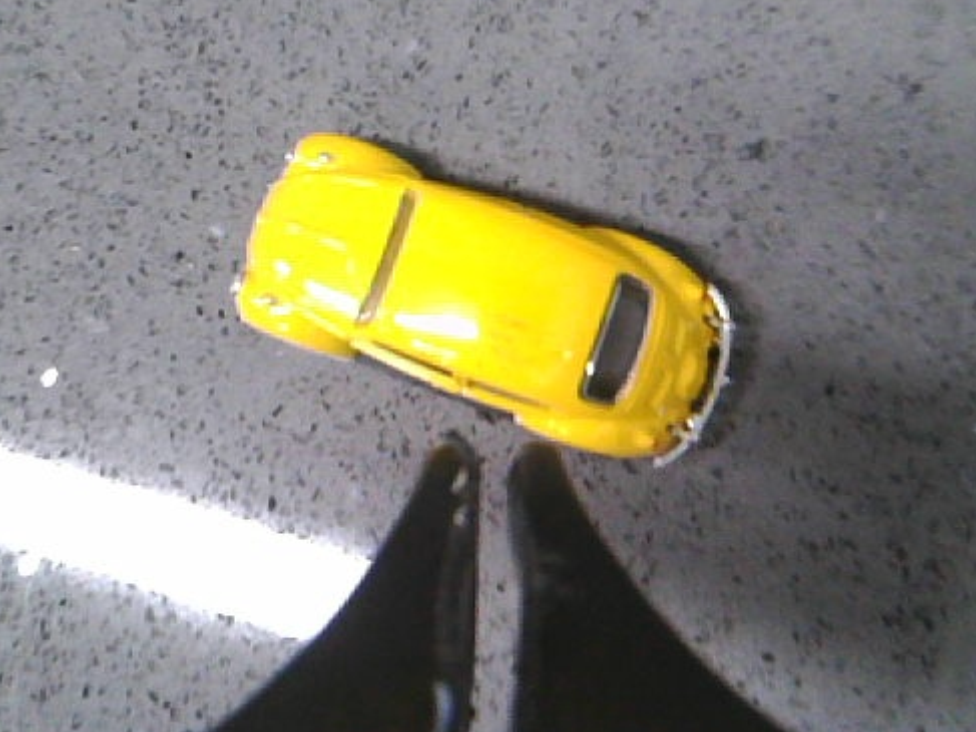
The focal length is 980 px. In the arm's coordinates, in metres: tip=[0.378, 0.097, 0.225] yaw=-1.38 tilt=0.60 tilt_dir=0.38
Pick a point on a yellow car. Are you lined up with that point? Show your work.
Yellow car: pixel (566, 325)
Spot straight below the gripper: (548, 494)
Offset right in the picture ≈ 0.007 m
Offset up in the picture ≈ 0.033 m
Picture right, in the arm's axes = (cos(yaw), sin(yaw)) = (cos(-1.38), sin(-1.38)) = (0.190, -0.982)
Picture up, in the arm's axes = (-sin(yaw), cos(yaw)) = (0.982, 0.190)
Move = offset right × picture right + offset up × picture up = 0.007 × (0.190, -0.982) + 0.033 × (0.982, 0.190) = (0.034, -0.001) m
Target = tip + move = (0.378, 0.097) + (0.034, -0.001) = (0.412, 0.096) m
Distance to move = √(0.034² + (-0.001)²) = 0.034 m
Lined up (within 0.02 m)? 0.034 ≥ 0.02, so no
